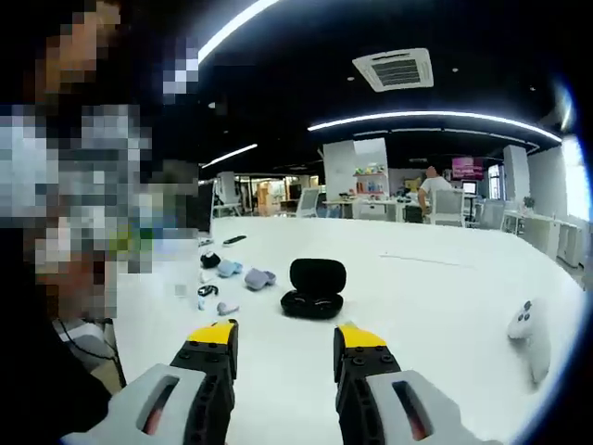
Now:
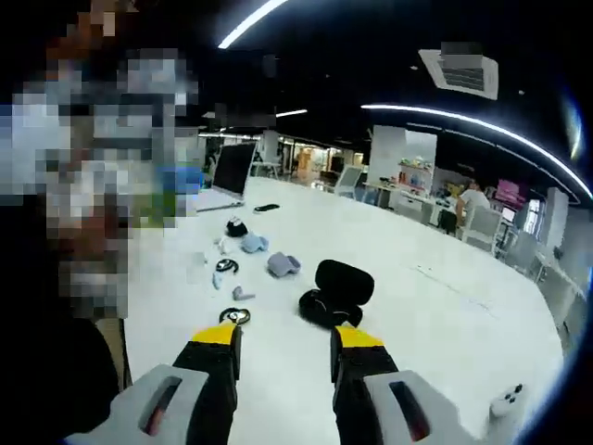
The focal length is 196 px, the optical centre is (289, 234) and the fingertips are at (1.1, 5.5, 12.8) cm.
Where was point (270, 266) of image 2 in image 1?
[247, 283]
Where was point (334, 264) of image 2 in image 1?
[303, 262]
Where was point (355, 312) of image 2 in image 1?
[336, 300]
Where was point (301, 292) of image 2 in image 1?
[281, 295]
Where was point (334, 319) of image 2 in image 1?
[318, 309]
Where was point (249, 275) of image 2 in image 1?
[230, 294]
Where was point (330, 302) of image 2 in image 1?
[309, 295]
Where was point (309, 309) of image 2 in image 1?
[291, 306]
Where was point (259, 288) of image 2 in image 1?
[241, 301]
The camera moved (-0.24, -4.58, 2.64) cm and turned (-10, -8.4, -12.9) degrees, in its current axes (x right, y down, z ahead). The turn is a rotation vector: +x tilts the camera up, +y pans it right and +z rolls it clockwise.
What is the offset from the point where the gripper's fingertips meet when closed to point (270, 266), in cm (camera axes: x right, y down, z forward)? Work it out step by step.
In image 1: (247, 283)
Lens distortion: small
With the camera's turn undone = (247, 283) rotated by (10, 8.4, 12.9) degrees = (271, 240)
Parallax in y = 240 - 266 = -26 px
Pixels from centre = 240 - 234 = 6 px
Depth = (focal length × move down - pixels from centre × move ahead) / parallax = (196 × (-4.58) - 6 × 2.64) / (-26) = (-897.68 - 15.84) / (-26) = -913.52 / (-26) = 35.1 cm
Right of the camera = (x - centre x) × depth / focal length = (270 - 289) × 35.1 / 196 = -3.4 cm
Down from the camera = (y - centre y) × depth / focal length = (266 - 234) × 35.1 / 196 = 5.7 cm
From the fingertips = (right, down, depth) - fingertips = (-3.4, 5.7, 35.1) - (1.1, 5.5, 12.8) = (-4.5, 0.2, 22.3) cm
Between the fingers? no
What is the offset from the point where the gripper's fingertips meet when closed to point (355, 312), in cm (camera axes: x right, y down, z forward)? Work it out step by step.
In image 1: (336, 300)
Lens distortion: too large to triangulate
Depth by eye ≈ 25.1 cm
Right of the camera ≈ 9.4 cm
Down from the camera ≈ 11.1 cm
From the fingertips = (right, down, depth) - fingertips = (9.4, 11.1, 25.1) - (1.1, 5.5, 12.8) = (8.3, 5.6, 12.3) cm
Between the fingers? no
